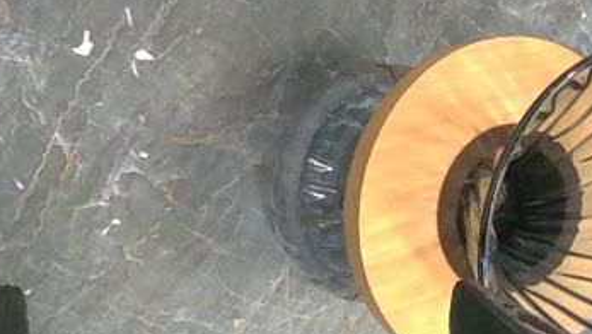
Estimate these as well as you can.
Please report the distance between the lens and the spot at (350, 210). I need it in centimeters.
Approx. 24.5 centimetres

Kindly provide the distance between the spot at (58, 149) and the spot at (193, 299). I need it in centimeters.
Approx. 9.0 centimetres

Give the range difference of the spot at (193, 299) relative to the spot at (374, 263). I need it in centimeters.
Approx. 8.8 centimetres

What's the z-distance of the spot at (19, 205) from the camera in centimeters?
Approx. 29.9 centimetres

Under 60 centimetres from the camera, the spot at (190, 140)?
Yes

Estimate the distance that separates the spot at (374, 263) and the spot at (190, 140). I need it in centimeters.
Approx. 11.7 centimetres

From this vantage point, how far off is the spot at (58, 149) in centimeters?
Approx. 30.4 centimetres

